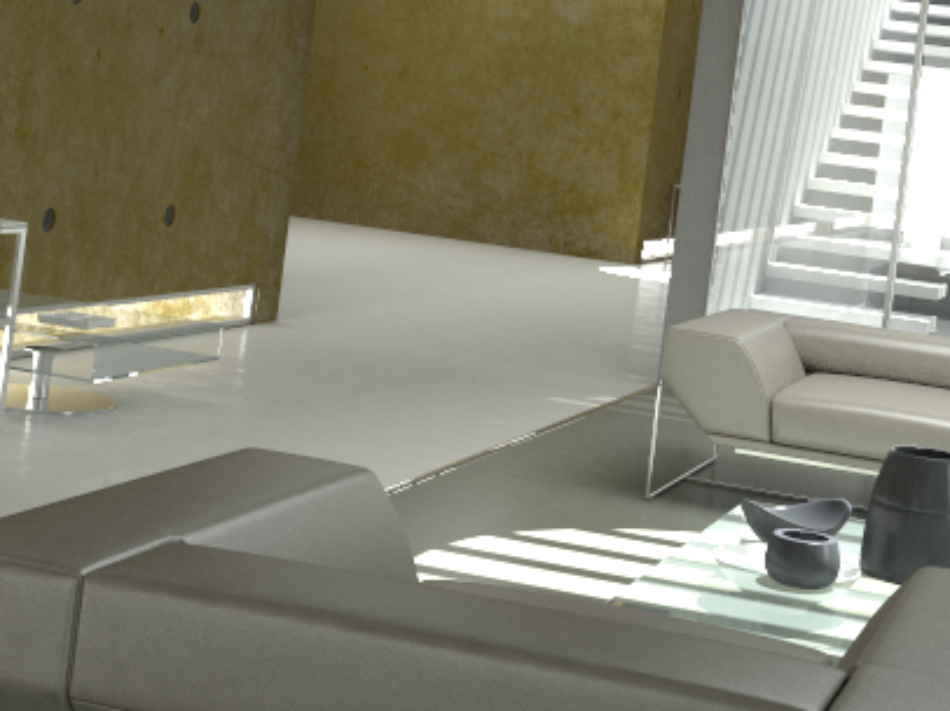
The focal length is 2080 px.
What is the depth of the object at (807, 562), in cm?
486.9
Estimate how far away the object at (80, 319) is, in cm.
706.8
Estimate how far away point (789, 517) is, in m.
5.202
